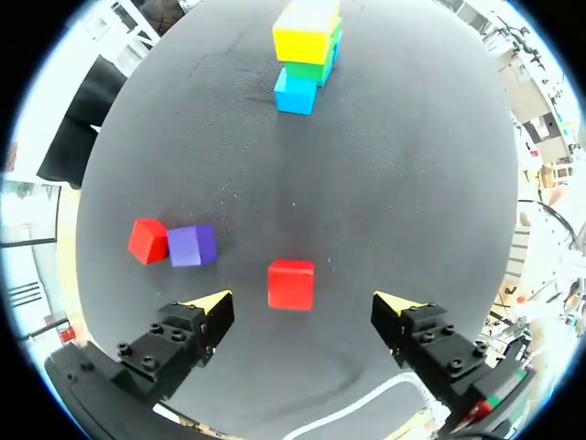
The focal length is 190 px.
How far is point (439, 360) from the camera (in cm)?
3.8
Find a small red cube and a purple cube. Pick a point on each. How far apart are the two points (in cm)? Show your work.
Small red cube: pixel (289, 277), depth: about 12.7 cm
Purple cube: pixel (192, 243), depth: about 12.6 cm
Gap across the image: about 7.6 cm
Depth gap = 12.7 - 12.6 = 0.1 cm
Total distance = sqrt(gap across the image^2 + depth gap^2) = sqrt(7.6^2 + 0.1^2) = 7.6 cm
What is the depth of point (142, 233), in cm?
12.5
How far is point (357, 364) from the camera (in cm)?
15.8
